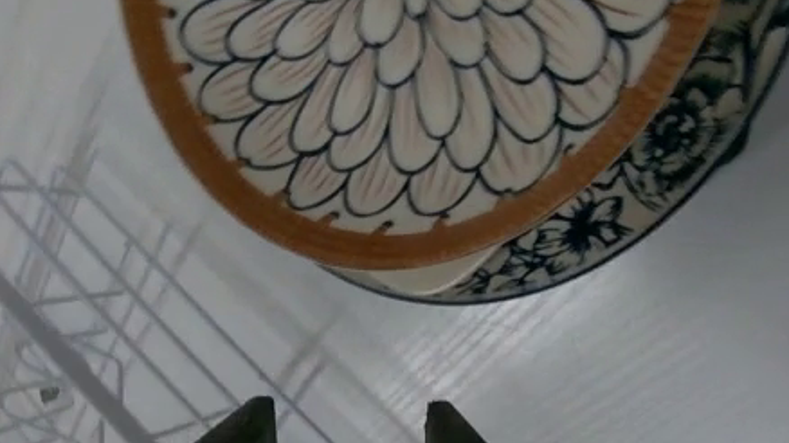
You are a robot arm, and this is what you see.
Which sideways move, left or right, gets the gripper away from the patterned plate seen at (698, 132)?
Left.
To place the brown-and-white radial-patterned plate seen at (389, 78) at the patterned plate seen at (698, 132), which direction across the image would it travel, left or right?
Right.
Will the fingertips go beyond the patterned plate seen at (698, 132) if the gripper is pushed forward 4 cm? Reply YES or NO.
NO.
